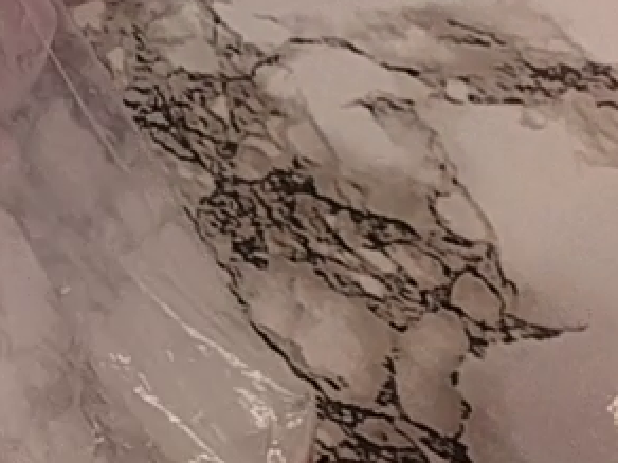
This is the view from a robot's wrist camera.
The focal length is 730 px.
Give the depth of the spot at pixel [85, 392] relative to the camera.
6.8 in
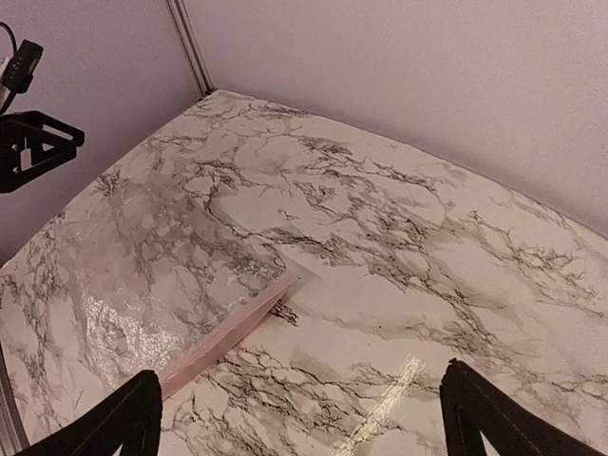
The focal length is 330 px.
Give the depth of the spot at pixel [323, 12] relative to the camera.
16.9 in
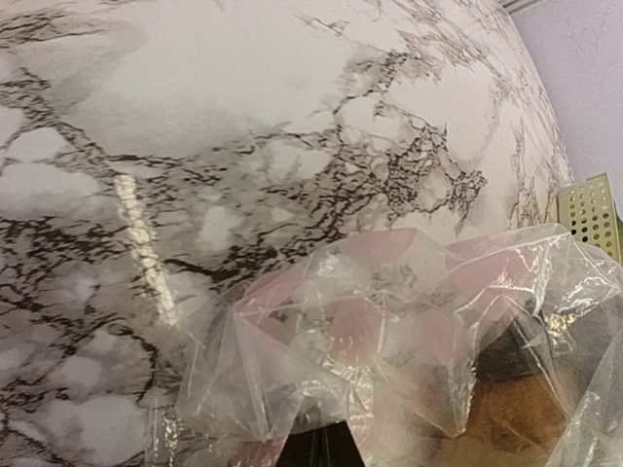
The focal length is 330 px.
Give the depth of the spot at pixel [314, 58] relative to the camera.
5.2 in
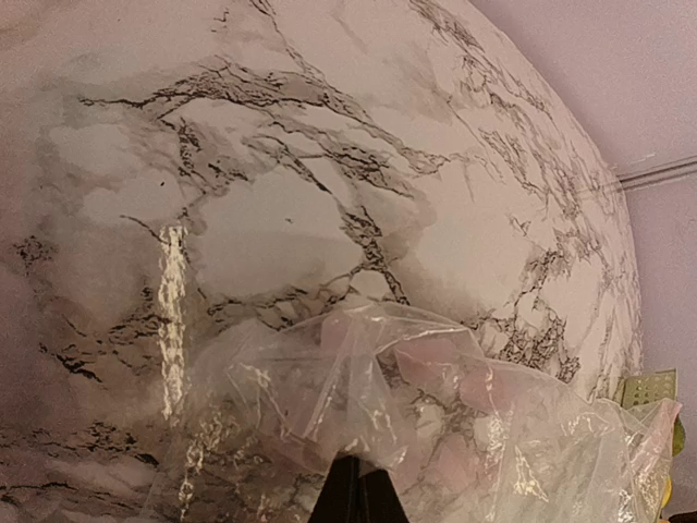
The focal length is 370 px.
Give the depth of the spot at pixel [427, 239] relative to the camera.
6.1 in
